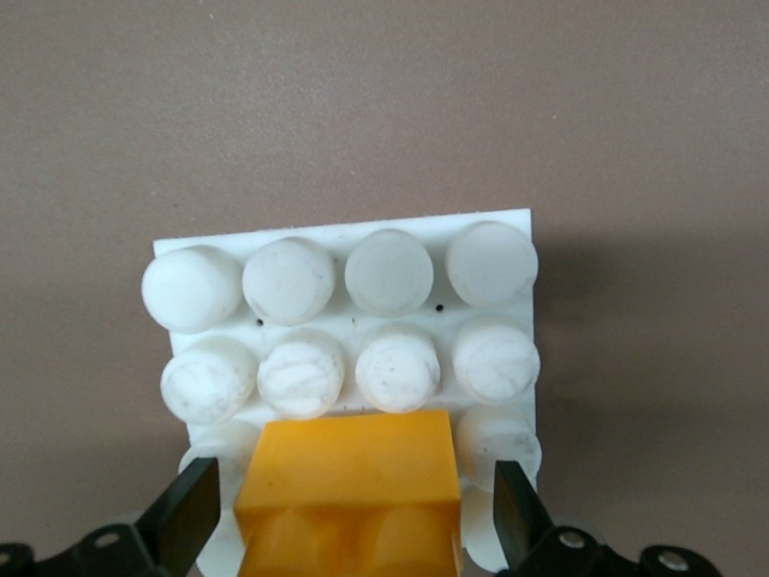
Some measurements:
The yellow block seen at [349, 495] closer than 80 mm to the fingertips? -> Yes
